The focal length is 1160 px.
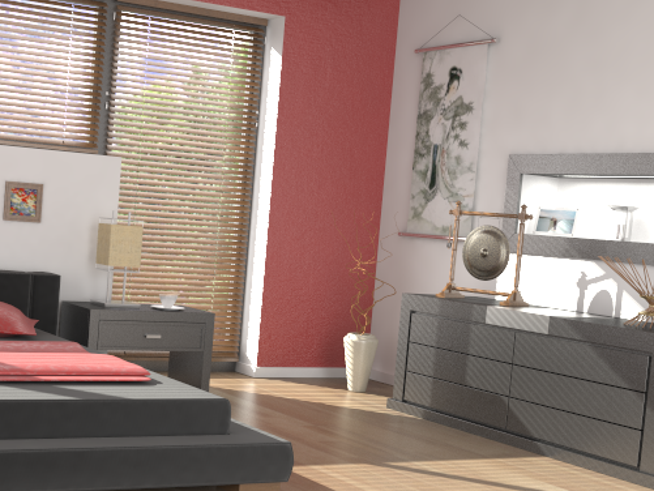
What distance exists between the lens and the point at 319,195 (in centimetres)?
695

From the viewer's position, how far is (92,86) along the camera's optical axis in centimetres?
631

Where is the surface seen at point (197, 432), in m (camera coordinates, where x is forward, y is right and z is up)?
(3.88, -0.44, -0.63)

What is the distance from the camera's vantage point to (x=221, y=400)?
155 inches

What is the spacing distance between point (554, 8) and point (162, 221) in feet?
7.82

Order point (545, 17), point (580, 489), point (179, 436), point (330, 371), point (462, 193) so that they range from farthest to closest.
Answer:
point (330, 371) → point (462, 193) → point (545, 17) → point (580, 489) → point (179, 436)

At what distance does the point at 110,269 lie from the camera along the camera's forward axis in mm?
5898

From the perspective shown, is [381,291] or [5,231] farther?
[381,291]

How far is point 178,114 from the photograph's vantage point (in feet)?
21.9

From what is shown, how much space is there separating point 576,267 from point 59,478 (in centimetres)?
321

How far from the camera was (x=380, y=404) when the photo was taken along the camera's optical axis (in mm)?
6202

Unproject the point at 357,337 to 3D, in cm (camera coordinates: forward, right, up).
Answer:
(653, 16, -52)

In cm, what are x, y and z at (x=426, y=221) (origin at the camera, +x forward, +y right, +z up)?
(682, 57, 14)

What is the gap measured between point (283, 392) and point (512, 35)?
226 centimetres

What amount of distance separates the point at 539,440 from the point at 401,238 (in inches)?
81.8

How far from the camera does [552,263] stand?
6.00 meters

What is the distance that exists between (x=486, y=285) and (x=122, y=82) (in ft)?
7.51

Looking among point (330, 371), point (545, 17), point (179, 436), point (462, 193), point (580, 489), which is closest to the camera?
point (179, 436)

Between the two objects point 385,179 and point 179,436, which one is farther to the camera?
point 385,179

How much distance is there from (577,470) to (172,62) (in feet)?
10.5

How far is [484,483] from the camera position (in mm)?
4448

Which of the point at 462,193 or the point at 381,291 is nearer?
the point at 462,193

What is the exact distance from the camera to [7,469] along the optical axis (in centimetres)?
335
